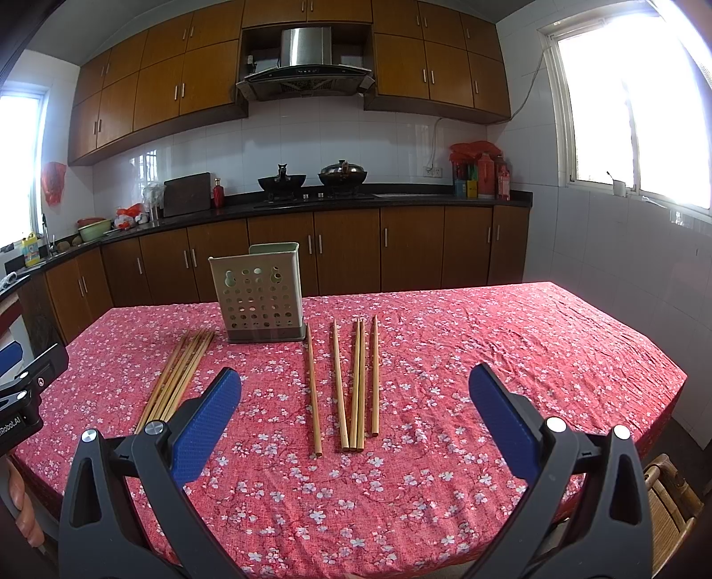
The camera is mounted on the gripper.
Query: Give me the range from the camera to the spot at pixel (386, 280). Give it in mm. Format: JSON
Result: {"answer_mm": 1703}
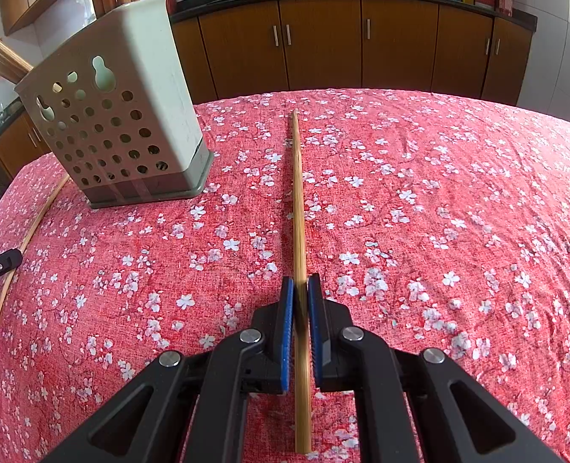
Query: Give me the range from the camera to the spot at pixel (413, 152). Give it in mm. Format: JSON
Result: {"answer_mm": 191}
